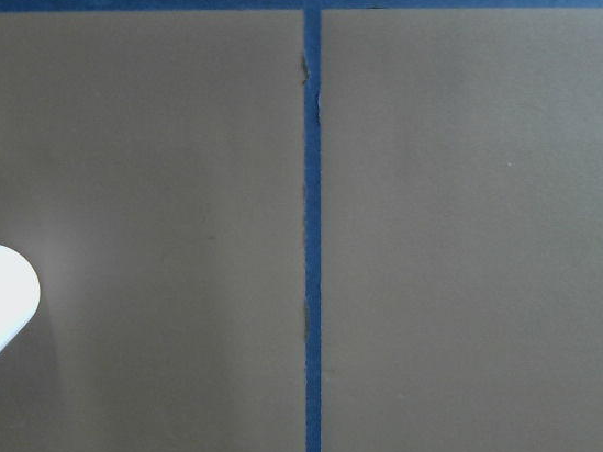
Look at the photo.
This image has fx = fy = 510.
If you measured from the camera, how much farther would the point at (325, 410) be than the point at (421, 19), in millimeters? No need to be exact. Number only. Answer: 45
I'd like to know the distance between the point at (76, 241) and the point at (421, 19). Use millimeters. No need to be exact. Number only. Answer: 245
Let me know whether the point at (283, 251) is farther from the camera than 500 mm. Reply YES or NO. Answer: NO
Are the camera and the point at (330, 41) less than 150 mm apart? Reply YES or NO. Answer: NO
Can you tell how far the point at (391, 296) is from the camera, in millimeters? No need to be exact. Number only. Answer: 319
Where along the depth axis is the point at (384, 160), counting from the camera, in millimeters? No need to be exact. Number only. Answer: 304
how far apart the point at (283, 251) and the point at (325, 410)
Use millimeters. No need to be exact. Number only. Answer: 110
